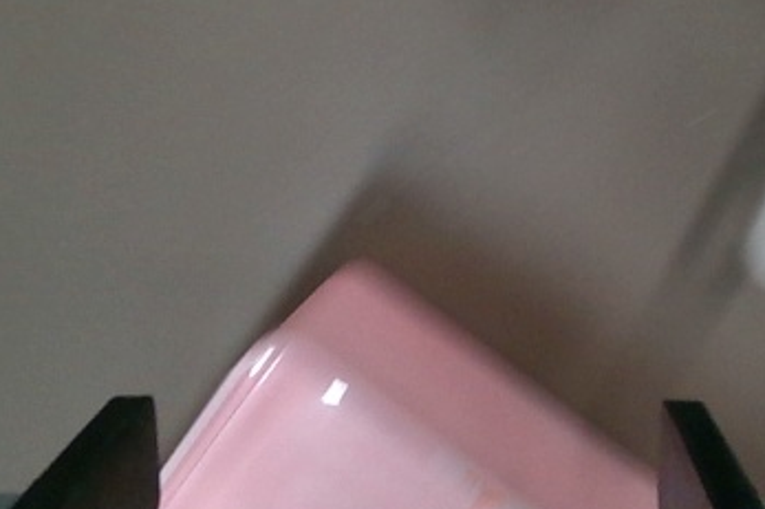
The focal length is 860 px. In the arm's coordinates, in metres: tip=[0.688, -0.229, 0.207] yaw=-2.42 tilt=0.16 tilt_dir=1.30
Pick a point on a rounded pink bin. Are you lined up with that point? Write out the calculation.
Rounded pink bin: pixel (413, 494)
Where the gripper would land: (506, 184)
Error right in the image ≈ -0.046 m
Error up in the image ≈ -0.152 m
Image right, in the arm's axes = (cos(yaw), sin(yaw)) = (cos(-2.42), sin(-2.42)) = (-0.751, -0.661)
Image up, in the arm's axes = (-sin(yaw), cos(yaw)) = (0.661, -0.751)
Move = error right × image right + error up × image up = -0.046 × (-0.751, -0.661) + (-0.152) × (0.661, -0.751) = (-0.066, 0.145) m
Goal = tip + move = (0.688, -0.229) + (-0.066, 0.145) = (0.622, -0.084) m
Distance to move = √((-0.066)² + 0.145²) = 0.159 m
Lined up (within 0.02 m)? 0.159 ≥ 0.02, so no
